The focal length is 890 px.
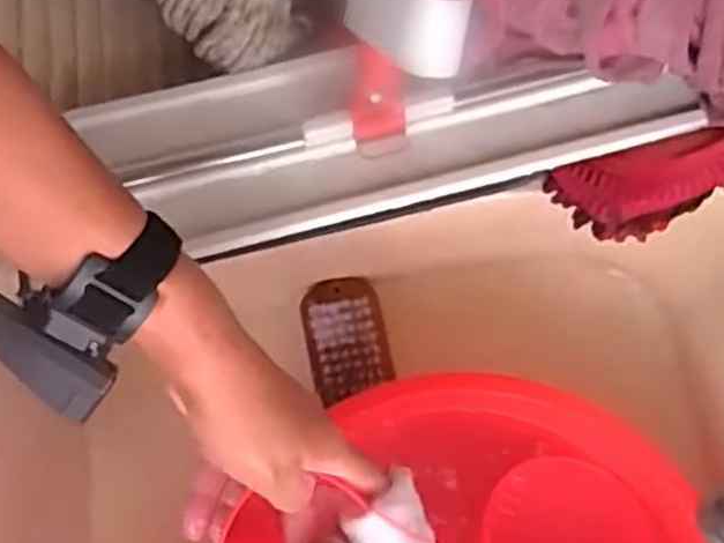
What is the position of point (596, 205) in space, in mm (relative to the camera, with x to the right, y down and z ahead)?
(138, -39, 529)

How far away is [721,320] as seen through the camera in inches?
26.25

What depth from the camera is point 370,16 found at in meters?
0.44

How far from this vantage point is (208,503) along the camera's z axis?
0.46m

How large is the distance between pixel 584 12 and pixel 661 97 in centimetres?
8.5

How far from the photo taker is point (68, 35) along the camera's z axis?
0.57m

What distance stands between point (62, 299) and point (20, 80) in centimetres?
9.2

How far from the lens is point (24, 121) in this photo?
347mm

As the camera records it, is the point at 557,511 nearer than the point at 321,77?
No

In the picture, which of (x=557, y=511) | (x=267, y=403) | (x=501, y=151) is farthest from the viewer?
(x=557, y=511)

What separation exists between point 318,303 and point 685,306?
0.28 m

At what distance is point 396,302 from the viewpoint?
70.6 cm

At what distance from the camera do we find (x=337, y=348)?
2.175 ft

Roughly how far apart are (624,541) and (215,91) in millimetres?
379

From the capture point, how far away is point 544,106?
53.3 centimetres

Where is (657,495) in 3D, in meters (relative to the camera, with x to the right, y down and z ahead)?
(0.190, 0.143, 0.590)

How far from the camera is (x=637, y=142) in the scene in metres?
0.52

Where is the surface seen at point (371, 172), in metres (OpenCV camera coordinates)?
(0.005, -0.057, 0.516)

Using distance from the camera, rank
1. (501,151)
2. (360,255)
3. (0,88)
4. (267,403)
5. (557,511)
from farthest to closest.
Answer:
1. (360,255)
2. (557,511)
3. (501,151)
4. (267,403)
5. (0,88)

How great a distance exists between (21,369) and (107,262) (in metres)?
0.07

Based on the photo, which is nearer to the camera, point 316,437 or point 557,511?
point 316,437

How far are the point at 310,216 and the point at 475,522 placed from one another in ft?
0.77

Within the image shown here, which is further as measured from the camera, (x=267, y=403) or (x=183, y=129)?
(x=183, y=129)
